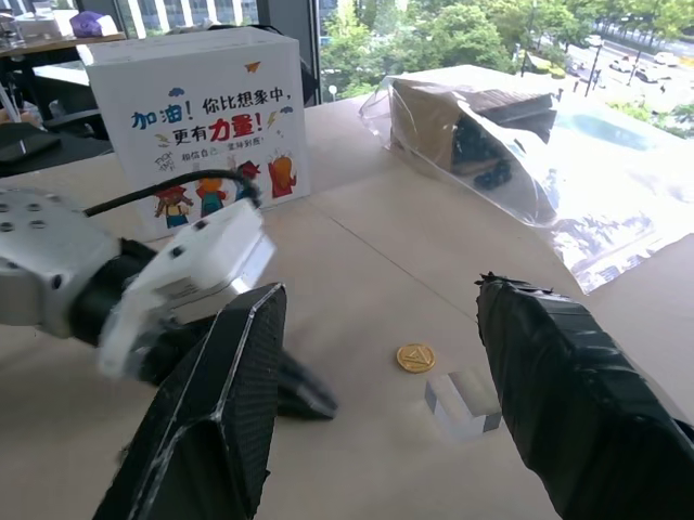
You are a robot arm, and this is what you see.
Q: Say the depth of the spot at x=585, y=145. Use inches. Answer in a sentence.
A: The camera is separated from the spot at x=585, y=145 by 16.6 inches.
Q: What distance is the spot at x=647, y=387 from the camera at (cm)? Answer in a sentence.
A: The camera is separated from the spot at x=647, y=387 by 6.1 centimetres.
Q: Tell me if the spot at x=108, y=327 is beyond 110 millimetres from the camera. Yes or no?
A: yes
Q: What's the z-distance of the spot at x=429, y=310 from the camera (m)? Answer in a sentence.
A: The depth of the spot at x=429, y=310 is 0.294 metres.
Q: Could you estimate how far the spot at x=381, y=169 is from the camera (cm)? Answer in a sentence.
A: The spot at x=381, y=169 has a depth from the camera of 48.3 centimetres.
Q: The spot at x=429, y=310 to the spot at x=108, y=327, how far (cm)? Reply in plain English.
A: Straight-line distance, the spot at x=429, y=310 to the spot at x=108, y=327: 19.4 centimetres.
